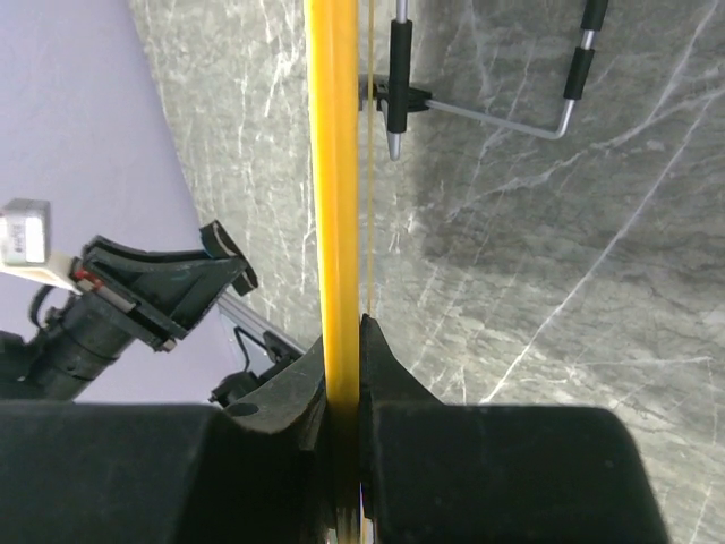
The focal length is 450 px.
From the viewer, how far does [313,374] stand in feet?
0.310

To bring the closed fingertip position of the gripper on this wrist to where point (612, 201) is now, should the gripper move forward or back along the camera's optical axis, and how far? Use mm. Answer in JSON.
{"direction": "forward", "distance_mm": 119}

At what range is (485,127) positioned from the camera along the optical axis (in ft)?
1.013

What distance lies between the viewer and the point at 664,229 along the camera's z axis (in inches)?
10.00

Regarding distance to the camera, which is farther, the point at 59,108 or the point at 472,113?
the point at 59,108

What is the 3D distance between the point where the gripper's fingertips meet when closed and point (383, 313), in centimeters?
35.6

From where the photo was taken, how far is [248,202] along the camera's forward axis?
0.629m

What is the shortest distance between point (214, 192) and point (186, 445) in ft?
2.356

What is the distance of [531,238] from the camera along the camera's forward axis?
32.0 centimetres

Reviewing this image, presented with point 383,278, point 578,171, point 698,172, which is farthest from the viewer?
point 383,278

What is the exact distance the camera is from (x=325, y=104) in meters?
0.065

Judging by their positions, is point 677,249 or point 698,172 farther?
point 677,249

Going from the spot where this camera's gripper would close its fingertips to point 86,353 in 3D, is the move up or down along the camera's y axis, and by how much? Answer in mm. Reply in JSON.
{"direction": "down", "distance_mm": 48}

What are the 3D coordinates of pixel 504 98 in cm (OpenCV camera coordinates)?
(8.7, -11.2, 28.9)

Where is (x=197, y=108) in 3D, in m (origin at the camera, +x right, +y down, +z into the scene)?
(-0.241, -0.225, 0.616)

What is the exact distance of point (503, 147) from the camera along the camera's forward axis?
12.00 inches

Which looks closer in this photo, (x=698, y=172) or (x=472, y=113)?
(x=698, y=172)

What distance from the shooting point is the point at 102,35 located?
2.123 feet

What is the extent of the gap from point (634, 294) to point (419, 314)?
212 mm

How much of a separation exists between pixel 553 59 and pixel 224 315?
2.715 ft

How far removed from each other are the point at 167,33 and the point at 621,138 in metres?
0.582

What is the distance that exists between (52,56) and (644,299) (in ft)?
2.539

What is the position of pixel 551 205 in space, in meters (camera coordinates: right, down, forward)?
(0.121, -0.043, 0.299)

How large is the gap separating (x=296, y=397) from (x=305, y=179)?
1.438 feet

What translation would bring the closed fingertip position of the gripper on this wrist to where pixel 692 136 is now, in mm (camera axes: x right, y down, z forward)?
(170, -87, 76)

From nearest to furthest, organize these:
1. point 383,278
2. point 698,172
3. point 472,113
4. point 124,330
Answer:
point 698,172 < point 472,113 < point 124,330 < point 383,278

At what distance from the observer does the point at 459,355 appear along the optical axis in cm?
43.9
